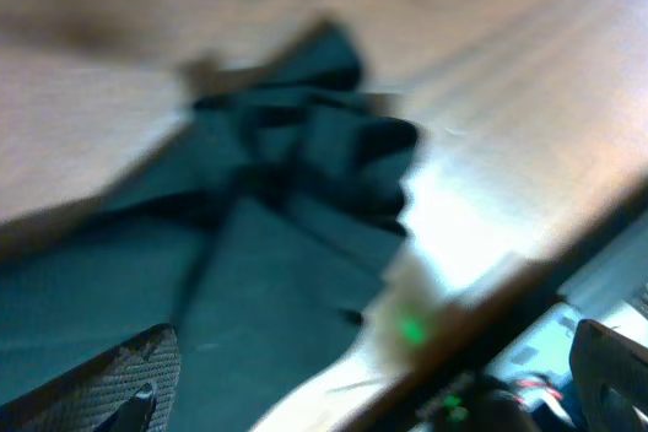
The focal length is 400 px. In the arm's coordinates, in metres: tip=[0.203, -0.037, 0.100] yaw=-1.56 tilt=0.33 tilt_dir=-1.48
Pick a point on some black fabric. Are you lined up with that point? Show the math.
Black fabric: pixel (237, 248)
Spot straight below the gripper: (300, 198)
Error right in the picture ≈ -0.032 m
Error up in the picture ≈ -0.022 m
Picture right, in the arm's axes = (cos(yaw), sin(yaw)) = (cos(-1.56), sin(-1.56)) = (0.011, -1.000)
Picture up, in the arm's axes = (-sin(yaw), cos(yaw)) = (1.000, 0.011)
Move = error right · picture right + error up · picture up = -0.032 · (0.011, -1.000) + (-0.022) · (1.000, 0.011) = (-0.022, 0.032) m
Target = tip + move = (0.203, -0.037) + (-0.022, 0.032) = (0.181, -0.005) m
Distance to move = √((-0.022)² + 0.032²) = 0.039 m
Lined up (within 0.02 m)? 0.039 ≥ 0.02, so no
